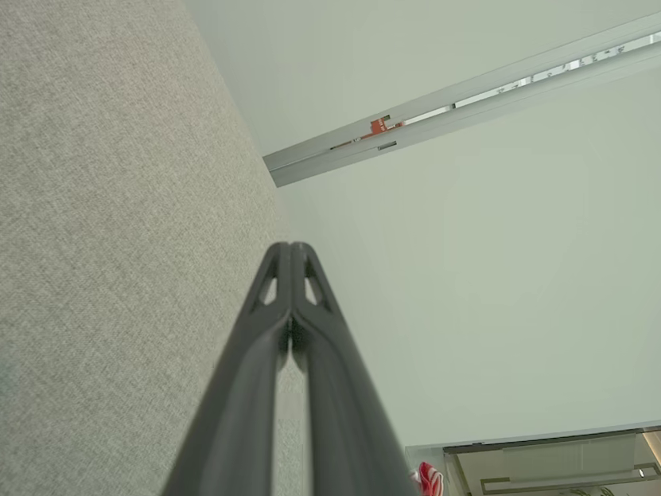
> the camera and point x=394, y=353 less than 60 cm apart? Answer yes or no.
no
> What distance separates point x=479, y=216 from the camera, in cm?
Estimated at 80.9 cm.
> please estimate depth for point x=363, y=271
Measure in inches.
35.3 in or so.
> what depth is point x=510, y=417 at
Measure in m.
Depth: 1.159 m.
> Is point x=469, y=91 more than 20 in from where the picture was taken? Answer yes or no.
yes
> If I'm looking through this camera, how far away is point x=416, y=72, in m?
0.657 m from the camera.
